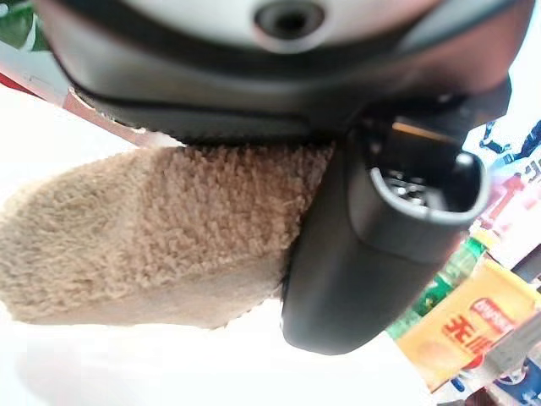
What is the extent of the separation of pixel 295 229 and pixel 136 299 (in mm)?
61

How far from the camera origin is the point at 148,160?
8.8 centimetres

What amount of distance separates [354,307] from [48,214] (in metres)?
0.11

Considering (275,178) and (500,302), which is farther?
(500,302)

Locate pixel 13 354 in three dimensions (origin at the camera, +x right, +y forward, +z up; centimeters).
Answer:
(-15.6, 14.4, -8.0)

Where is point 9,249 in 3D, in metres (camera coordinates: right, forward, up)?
(-0.096, 0.088, -0.012)

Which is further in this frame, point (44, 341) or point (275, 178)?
point (44, 341)

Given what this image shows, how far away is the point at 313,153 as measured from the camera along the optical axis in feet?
0.25

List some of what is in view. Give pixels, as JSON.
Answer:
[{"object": "cloth", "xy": [152, 227]}]

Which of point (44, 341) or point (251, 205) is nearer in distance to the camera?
point (251, 205)

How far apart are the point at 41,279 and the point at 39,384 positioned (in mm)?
102

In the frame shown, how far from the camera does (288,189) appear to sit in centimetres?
7.7

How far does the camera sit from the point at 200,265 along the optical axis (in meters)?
0.08

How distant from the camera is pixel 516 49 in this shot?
4.7cm

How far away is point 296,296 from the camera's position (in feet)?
0.28

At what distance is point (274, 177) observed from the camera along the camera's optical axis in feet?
0.25

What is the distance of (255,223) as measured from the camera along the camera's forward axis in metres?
0.08

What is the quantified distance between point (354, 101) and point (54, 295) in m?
0.12
